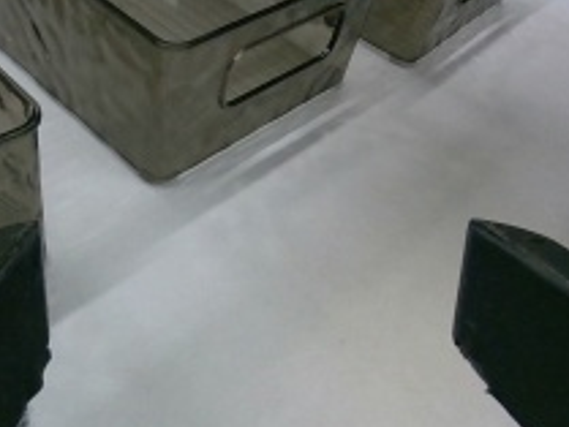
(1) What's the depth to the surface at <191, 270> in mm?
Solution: 241 millimetres
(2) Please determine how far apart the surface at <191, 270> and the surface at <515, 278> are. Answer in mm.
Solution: 168 millimetres
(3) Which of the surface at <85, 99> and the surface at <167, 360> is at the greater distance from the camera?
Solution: the surface at <85, 99>
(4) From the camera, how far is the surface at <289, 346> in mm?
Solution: 229 millimetres
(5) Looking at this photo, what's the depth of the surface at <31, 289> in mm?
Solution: 85 millimetres
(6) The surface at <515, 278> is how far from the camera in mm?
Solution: 90 millimetres
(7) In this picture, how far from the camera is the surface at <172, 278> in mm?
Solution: 237 millimetres
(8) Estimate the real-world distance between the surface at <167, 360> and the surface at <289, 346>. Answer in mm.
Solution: 48 millimetres
